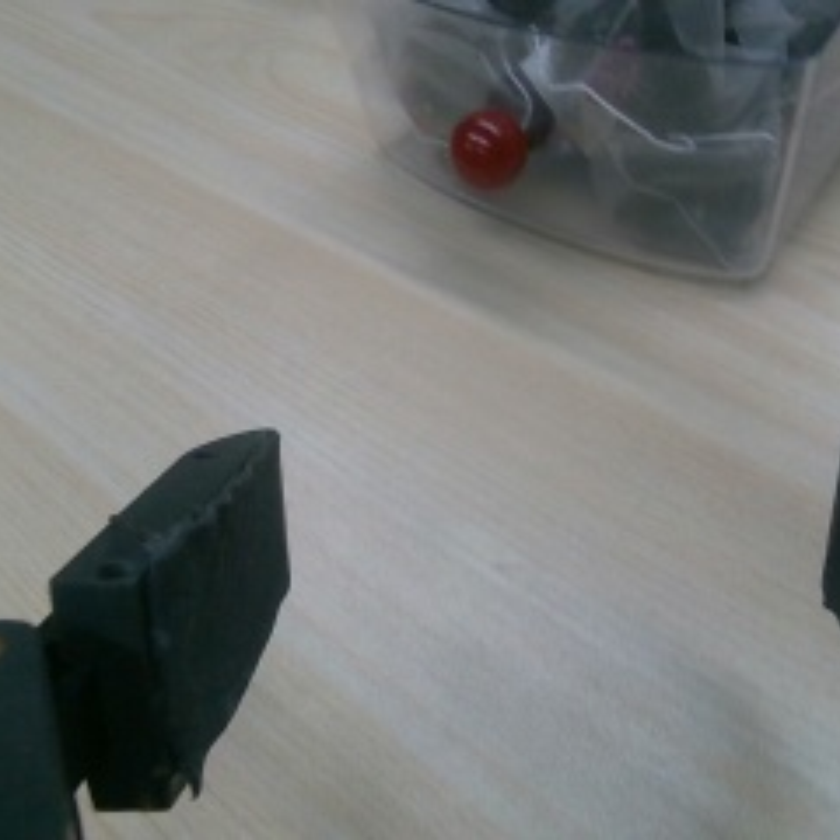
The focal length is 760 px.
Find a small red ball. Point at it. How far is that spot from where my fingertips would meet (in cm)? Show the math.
Where the fingertips would meet: pixel (544, 478), depth ~ 11.2 cm
Small red ball: pixel (488, 138), depth ~ 16.3 cm
Forward = object depth - fingertip depth = 16.3 - 11.2 = 5.1 cm
Right of the fingertips ~ -0.8 cm
Down from the fingertips ~ -6.9 cm
Distance = sqrt(forward**2 + right**2 + down**2) = sqrt(5.1**2 + (-0.8)**2 + (-6.9)**2) = 8.6 cm
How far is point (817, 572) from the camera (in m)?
0.138
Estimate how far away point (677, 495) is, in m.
0.149
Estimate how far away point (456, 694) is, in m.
0.128
